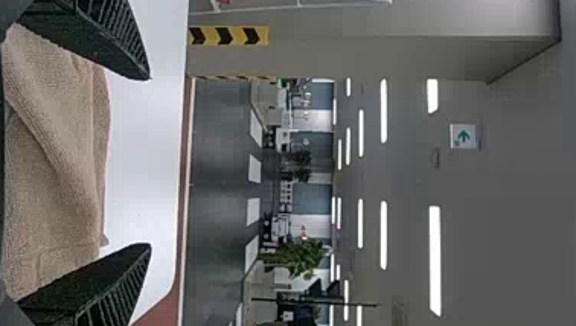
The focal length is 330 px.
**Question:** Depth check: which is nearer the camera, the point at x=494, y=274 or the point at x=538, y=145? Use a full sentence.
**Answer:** Between the point at x=494, y=274 and the point at x=538, y=145, the one more in the foreground is the point at x=538, y=145.

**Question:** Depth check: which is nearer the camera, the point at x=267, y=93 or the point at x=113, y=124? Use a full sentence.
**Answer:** Between the point at x=267, y=93 and the point at x=113, y=124, the one more in the foreground is the point at x=113, y=124.

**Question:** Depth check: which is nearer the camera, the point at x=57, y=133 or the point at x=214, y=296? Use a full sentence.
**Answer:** Between the point at x=57, y=133 and the point at x=214, y=296, the one more in the foreground is the point at x=57, y=133.

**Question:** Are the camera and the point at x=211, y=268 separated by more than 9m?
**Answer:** No

